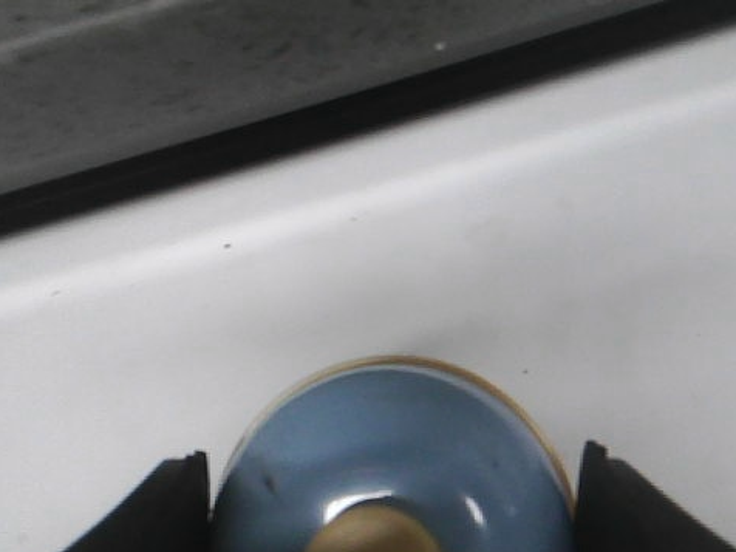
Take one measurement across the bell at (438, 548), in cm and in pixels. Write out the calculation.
Real span ≈ 5.0 cm
Edges: (212, 548), (571, 548)
Span in the image = 571 - 212 = 359 px
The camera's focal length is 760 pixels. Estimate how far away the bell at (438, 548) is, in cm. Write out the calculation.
Depth = focal length * real span / span in the image = 760 * 5.0 / 359 = 10.6 cm
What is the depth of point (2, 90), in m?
0.13
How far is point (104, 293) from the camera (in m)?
0.22
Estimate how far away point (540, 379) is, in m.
0.22
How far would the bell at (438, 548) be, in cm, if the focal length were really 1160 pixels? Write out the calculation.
Depth = focal length * real span / span in the image = 1160 * 5.0 / 359 = 16.2 cm
